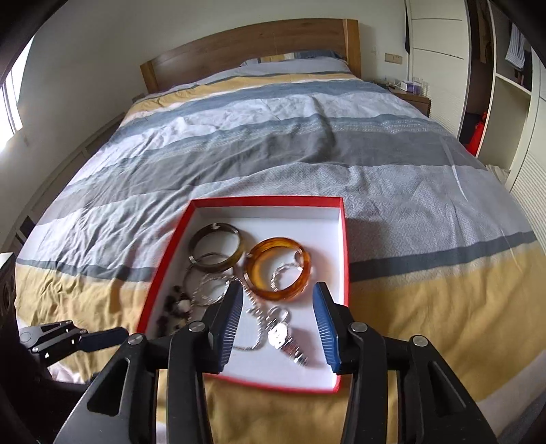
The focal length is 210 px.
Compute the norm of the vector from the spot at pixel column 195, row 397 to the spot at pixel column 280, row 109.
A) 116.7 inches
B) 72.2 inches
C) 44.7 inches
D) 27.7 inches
D
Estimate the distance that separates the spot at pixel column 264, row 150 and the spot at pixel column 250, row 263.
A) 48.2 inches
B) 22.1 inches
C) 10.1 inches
C
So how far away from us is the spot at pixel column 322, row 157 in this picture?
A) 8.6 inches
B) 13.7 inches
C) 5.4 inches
B
